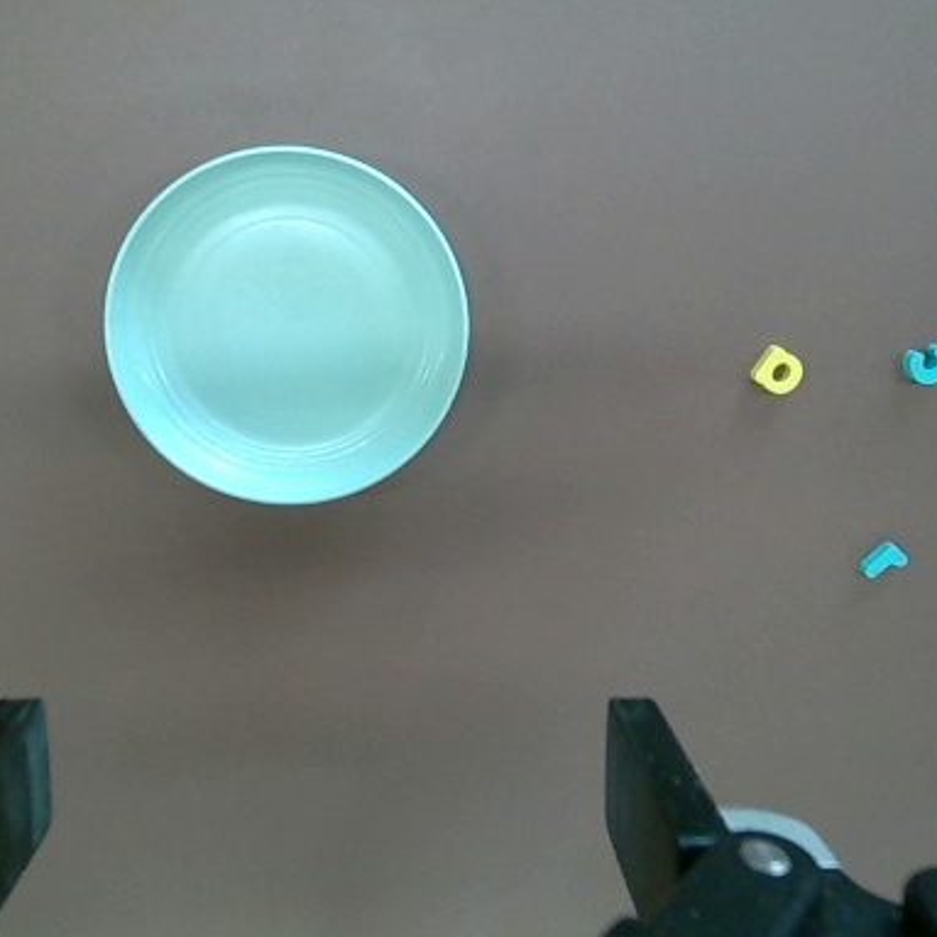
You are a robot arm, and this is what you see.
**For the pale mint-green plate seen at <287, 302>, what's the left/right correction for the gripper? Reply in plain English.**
Best guess: 4.7 cm left.

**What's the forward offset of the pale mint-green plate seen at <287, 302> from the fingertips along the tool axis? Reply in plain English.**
37.5 cm more.

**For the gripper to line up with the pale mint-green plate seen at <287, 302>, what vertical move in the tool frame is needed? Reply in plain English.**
6.2 cm up relative to the gripper axis.

